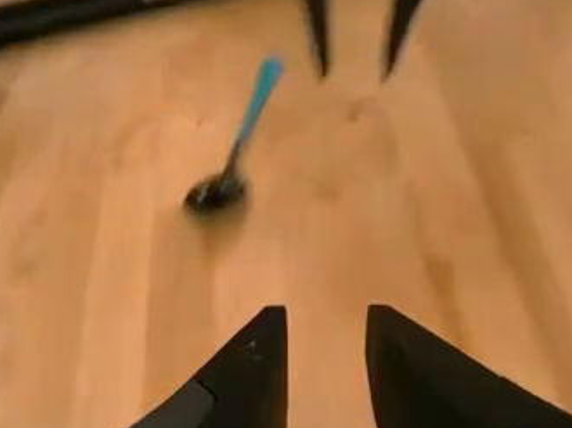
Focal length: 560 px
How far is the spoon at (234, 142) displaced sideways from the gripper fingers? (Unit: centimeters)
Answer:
Left by 4.4 centimeters.
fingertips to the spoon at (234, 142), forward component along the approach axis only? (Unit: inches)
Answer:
14.1 inches.
